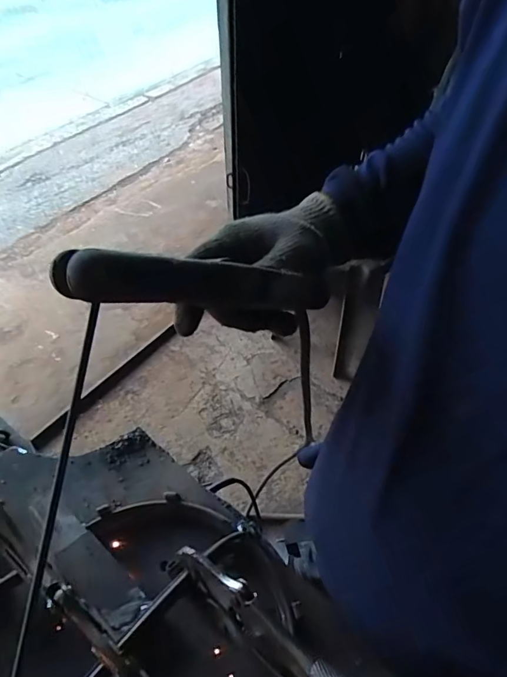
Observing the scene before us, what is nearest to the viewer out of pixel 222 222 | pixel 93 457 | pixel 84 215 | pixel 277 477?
pixel 93 457

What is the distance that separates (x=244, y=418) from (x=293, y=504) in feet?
0.983

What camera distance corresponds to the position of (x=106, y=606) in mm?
272

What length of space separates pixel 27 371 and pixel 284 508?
1034 mm

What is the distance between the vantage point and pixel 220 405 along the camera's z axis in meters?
1.410

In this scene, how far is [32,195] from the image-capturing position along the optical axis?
2.495 metres

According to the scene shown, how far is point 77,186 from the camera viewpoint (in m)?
2.537

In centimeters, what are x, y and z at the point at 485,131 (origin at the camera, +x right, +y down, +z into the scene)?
(10.8, -9.6, 20.3)

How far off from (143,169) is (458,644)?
2.806 meters

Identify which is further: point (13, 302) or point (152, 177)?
point (152, 177)

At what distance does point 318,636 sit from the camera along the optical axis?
33.8 cm

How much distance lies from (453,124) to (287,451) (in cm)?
116.1

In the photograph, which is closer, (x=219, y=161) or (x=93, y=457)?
(x=93, y=457)

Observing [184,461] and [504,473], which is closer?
[504,473]

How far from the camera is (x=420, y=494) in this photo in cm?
23.2

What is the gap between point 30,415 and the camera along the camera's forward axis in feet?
4.716

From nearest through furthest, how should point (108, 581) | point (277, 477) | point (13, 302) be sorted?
point (108, 581), point (277, 477), point (13, 302)

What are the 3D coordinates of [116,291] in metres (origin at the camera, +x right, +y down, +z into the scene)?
(-0.066, -0.023, 0.210)

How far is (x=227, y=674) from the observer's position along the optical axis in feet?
1.072

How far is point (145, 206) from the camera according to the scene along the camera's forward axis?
2.242 meters

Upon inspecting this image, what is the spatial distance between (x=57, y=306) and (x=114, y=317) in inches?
11.62

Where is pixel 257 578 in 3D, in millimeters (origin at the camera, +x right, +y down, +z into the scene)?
(3, 194, 352)

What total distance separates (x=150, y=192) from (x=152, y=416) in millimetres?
1433
